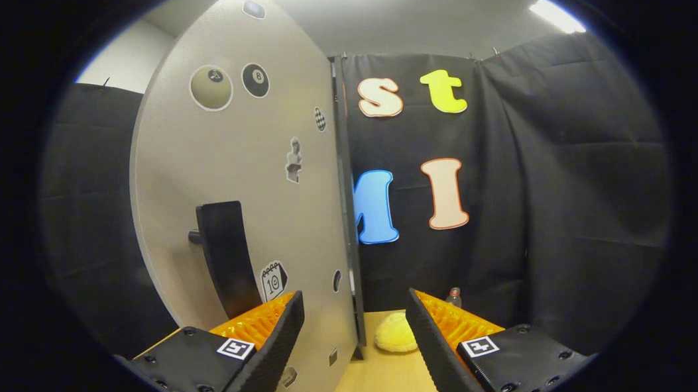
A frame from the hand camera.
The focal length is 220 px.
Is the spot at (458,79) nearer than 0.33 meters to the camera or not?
No.
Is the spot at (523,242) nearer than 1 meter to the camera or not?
Yes.
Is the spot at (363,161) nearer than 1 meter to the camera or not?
Yes.
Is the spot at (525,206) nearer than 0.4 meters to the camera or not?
No.
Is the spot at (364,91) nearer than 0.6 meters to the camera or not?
No.
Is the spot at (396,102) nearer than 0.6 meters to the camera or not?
No.
